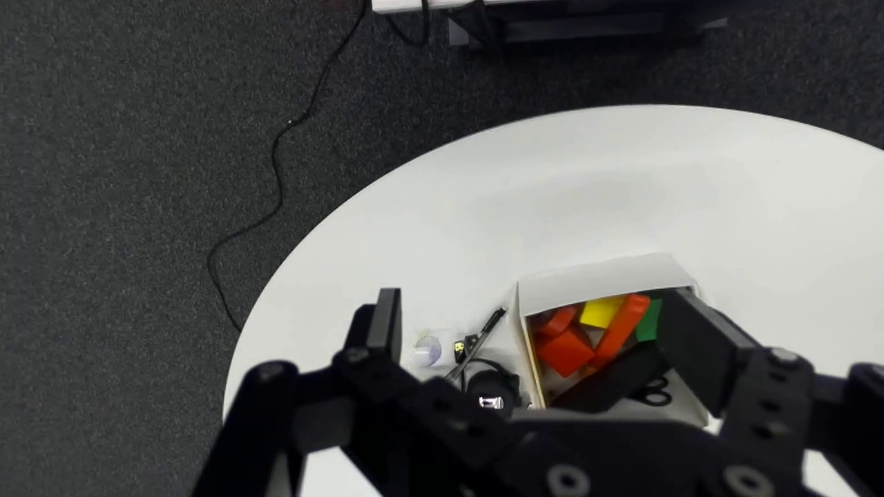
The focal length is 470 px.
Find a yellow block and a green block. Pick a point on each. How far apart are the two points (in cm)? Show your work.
Yellow block: at (599, 309), depth ≈ 53.9 cm
Green block: at (646, 330), depth ≈ 53.6 cm
Offset across the image ≈ 5.7 cm
Depth offset = 53.9 - 53.6 = 0.3 cm
Total distance = √(offset across the image² + depth offset²) = √(5.7² + 0.3²) = 5.7 cm
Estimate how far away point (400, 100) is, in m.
1.265
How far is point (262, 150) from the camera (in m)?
1.375
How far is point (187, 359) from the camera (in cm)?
169.8
